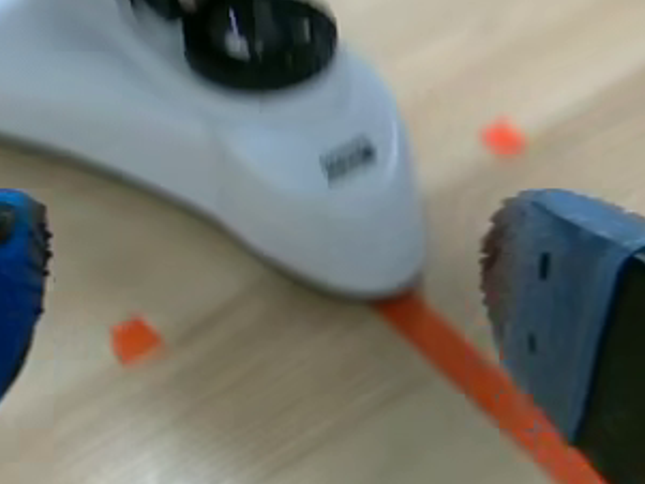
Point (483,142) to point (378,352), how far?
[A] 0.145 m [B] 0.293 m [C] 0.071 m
A
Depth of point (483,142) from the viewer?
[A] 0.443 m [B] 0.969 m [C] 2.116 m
A
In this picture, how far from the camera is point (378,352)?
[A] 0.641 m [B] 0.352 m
B
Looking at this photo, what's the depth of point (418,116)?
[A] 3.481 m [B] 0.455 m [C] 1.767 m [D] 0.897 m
B
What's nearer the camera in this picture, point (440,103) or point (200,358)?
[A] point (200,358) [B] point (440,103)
A
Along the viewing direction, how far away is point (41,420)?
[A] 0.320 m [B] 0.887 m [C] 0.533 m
A
